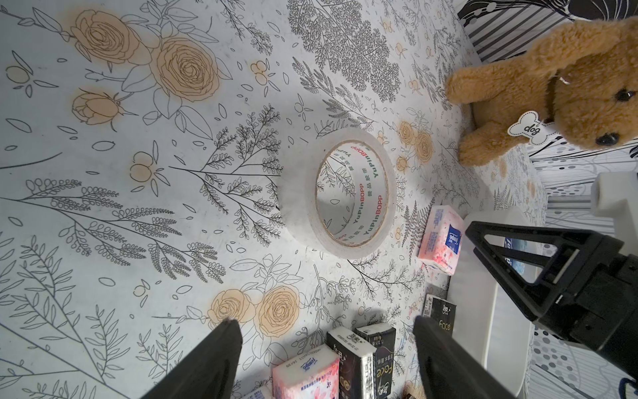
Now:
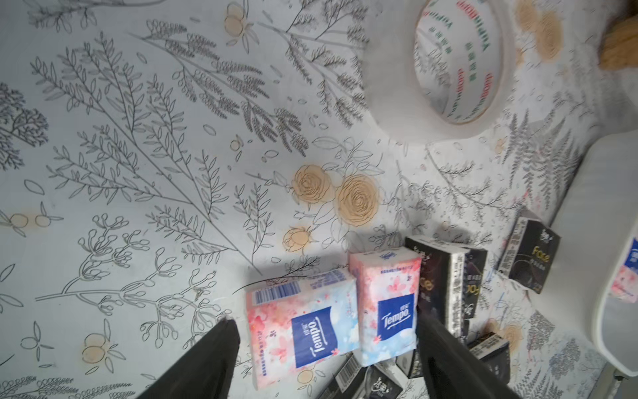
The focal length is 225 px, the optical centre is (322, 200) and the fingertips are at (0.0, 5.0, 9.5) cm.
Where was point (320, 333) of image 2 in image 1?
out of view
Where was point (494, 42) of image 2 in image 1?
[381, 174]
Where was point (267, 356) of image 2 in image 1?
out of view
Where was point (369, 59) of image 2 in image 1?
[283, 184]
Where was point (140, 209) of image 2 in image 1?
out of view
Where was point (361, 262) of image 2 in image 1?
[282, 381]
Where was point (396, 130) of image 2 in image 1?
[310, 242]
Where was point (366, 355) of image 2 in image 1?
out of view
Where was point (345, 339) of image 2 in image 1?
out of view
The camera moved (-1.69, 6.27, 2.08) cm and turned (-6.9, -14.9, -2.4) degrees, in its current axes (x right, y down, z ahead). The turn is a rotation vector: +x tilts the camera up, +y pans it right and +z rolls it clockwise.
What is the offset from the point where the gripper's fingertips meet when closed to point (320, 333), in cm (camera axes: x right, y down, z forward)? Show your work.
Same point in image 1: out of view, so can't triangulate
Depth by eye ≈ 15.0 cm
Right of the camera ≈ -0.1 cm
Down from the camera ≈ 8.3 cm
Offset = (right, down, depth) - fingertips = (-0.1, 8.3, 15.0) - (0.0, 5.0, 9.5) = (-0.1, 3.3, 5.5) cm
If I closed now, would that point be between the fingertips? no
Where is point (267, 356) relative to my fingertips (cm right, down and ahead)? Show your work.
Same point in image 1: out of view, so can't triangulate
Depth by eye ≈ 13.9 cm
Right of the camera ≈ -3.4 cm
Down from the camera ≈ 9.0 cm
Offset = (right, down, depth) - fingertips = (-3.4, 9.0, 13.9) - (0.0, 5.0, 9.5) = (-3.4, 4.0, 4.4) cm
If I closed now, would that point be between the fingertips? no
